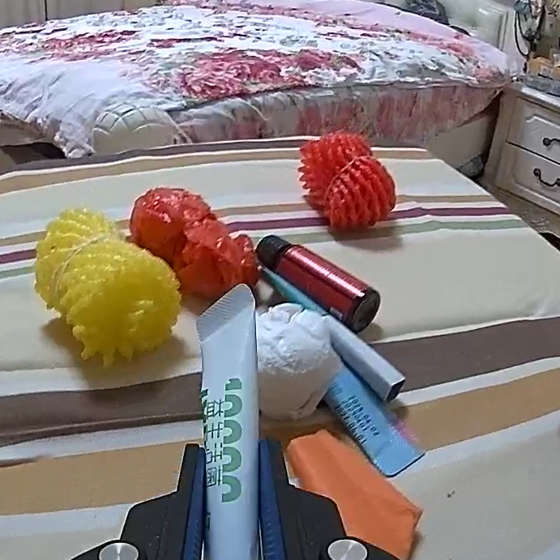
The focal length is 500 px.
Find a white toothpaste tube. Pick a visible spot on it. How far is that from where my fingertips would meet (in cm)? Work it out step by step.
Where the fingertips would meet: at (230, 465), depth ≈ 13.1 cm
White toothpaste tube: at (225, 330), depth ≈ 13.7 cm
Ahead = object depth − fingertip depth = 13.7 − 13.1 = 0.6 cm
Right of the fingertips ≈ -0.1 cm
Down from the fingertips ≈ -3.6 cm
Straight-line distance = √(ahead² + right² + down²) = √(0.6² + (-0.1)² + (-3.6)²) = 3.7 cm
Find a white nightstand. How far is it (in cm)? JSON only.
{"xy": [554, 165], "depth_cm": 146.2}
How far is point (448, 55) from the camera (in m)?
1.221
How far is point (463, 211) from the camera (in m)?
0.340
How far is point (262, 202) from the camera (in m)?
0.337
